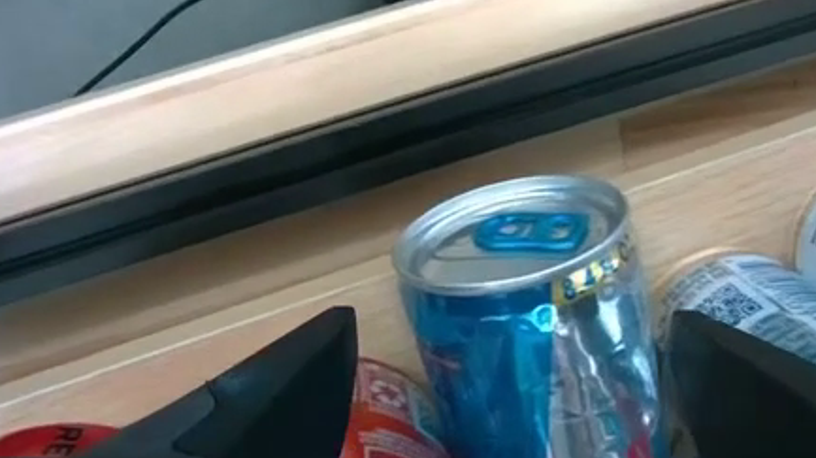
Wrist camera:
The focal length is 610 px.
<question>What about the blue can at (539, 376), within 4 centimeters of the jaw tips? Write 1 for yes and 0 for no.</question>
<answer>1</answer>
